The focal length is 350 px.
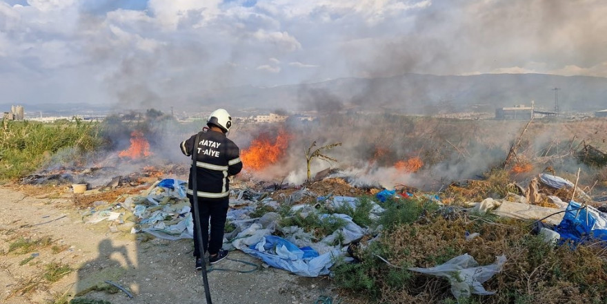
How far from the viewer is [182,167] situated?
1262 centimetres

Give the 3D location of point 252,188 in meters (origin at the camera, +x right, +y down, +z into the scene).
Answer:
(-1.42, 1.04, 9.68)

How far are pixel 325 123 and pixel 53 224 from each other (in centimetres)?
1040

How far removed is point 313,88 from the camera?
17.8m

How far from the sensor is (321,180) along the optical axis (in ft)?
31.1

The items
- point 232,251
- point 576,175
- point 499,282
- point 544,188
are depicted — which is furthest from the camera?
point 576,175

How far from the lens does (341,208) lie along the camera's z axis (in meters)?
5.78

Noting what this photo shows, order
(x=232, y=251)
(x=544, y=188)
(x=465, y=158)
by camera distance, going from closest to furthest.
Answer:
1. (x=232, y=251)
2. (x=544, y=188)
3. (x=465, y=158)

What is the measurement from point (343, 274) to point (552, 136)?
1162 centimetres

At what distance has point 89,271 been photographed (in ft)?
15.2

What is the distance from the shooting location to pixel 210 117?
14.7 ft

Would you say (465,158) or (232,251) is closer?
(232,251)

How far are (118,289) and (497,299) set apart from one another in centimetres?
408

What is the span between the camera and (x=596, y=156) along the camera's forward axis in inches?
398

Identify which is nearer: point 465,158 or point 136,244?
point 136,244

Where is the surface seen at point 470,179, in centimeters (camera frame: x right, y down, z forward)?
(460, 77, 950)

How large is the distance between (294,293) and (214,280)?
1.07 m

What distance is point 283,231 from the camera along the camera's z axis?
521 centimetres

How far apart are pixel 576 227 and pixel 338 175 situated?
6500mm

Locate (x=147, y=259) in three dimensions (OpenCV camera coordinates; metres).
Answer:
(-2.24, 1.54, 4.97)

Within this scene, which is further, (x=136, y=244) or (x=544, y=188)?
(x=544, y=188)

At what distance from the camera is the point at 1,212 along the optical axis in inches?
304

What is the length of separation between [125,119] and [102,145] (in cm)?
200
